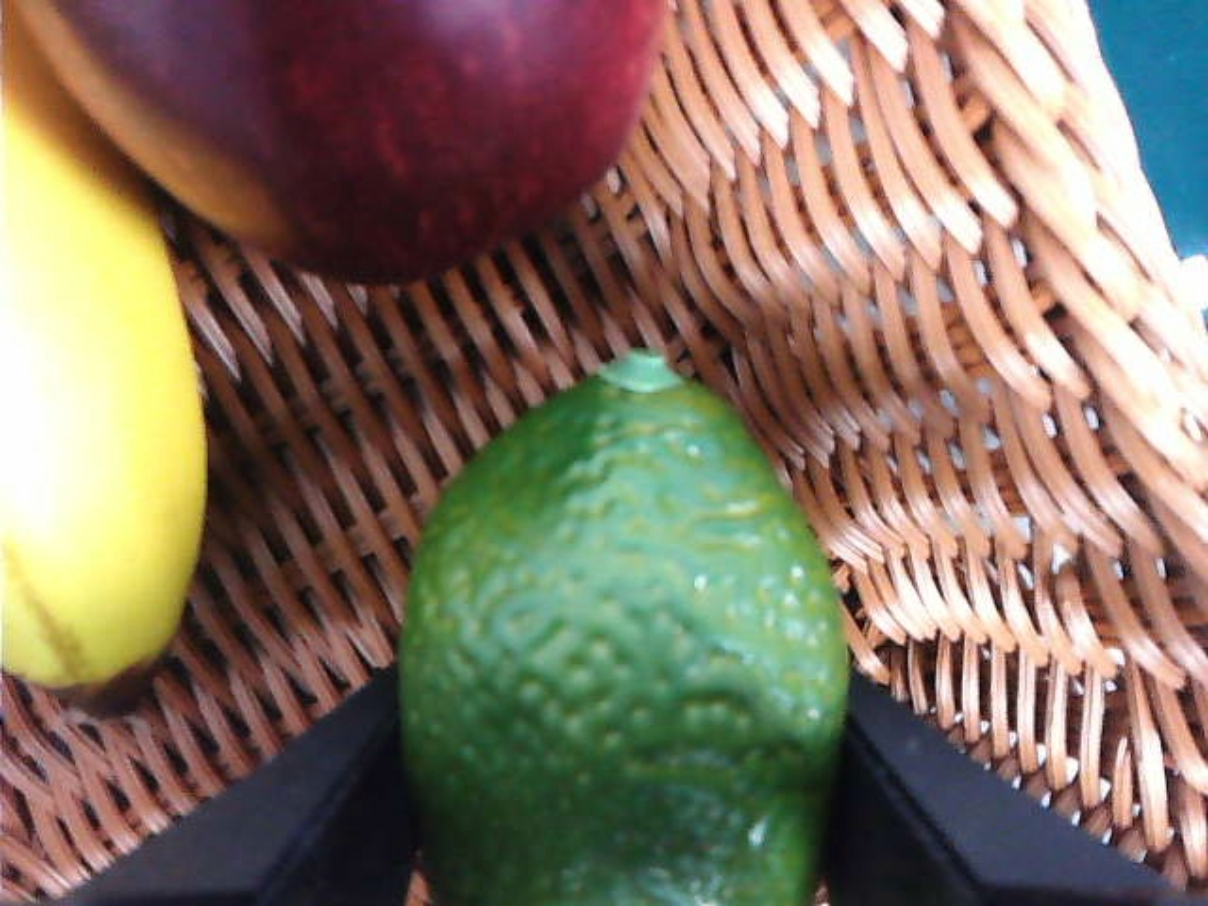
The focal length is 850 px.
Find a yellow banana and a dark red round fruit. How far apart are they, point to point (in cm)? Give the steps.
Yellow banana: pixel (85, 418), depth ≈ 9.6 cm
Dark red round fruit: pixel (361, 114), depth ≈ 7.7 cm
Difference across the image ≈ 4.5 cm
Depth difference = 9.6 - 7.7 = 1.9 cm
Total distance = √(difference across the image² + depth difference²) = √(4.5² + 1.9²) = 4.9 cm
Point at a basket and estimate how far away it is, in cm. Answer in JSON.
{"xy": [982, 378], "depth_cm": 10.4}
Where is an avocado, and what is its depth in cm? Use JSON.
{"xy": [623, 644], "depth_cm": 7.7}
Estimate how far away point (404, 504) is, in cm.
13.9
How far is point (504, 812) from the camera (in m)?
0.081
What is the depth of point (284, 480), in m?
0.138
